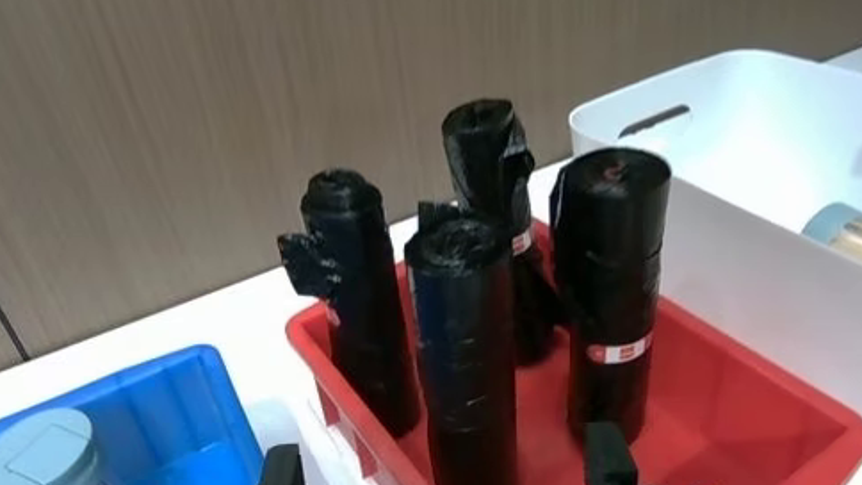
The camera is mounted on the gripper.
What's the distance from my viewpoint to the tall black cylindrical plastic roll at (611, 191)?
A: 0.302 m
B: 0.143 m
A
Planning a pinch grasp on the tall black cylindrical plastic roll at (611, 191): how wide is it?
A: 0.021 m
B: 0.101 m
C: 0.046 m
C
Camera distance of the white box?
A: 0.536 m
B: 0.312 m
A
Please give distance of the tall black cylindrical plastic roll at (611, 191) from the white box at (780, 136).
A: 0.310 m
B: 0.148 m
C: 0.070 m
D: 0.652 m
A
